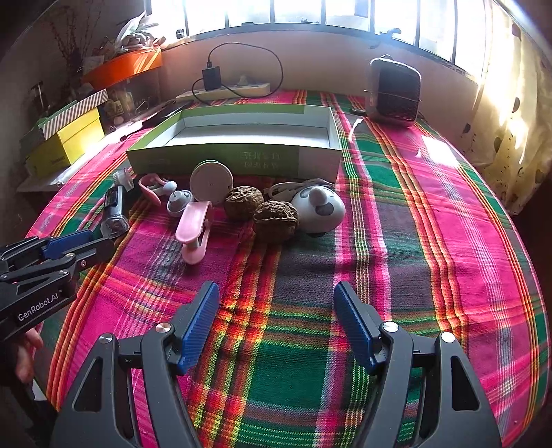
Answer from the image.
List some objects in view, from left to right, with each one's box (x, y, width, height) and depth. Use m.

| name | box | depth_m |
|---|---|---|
| green cardboard box | [126, 103, 216, 79] | 0.253 |
| pink clip | [138, 173, 30, 33] | 0.184 |
| small white toy | [167, 190, 27, 27] | 0.158 |
| pink clip | [176, 201, 37, 64] | 0.128 |
| white power strip | [176, 83, 94, 19] | 0.438 |
| round white disc | [190, 161, 43, 43] | 0.155 |
| black power adapter | [202, 61, 20, 30] | 0.434 |
| brown walnut | [224, 186, 40, 35] | 0.149 |
| brown walnut | [253, 201, 45, 43] | 0.133 |
| white panda figurine | [291, 185, 54, 52] | 0.145 |
| black speaker | [365, 55, 56, 71] | 0.283 |

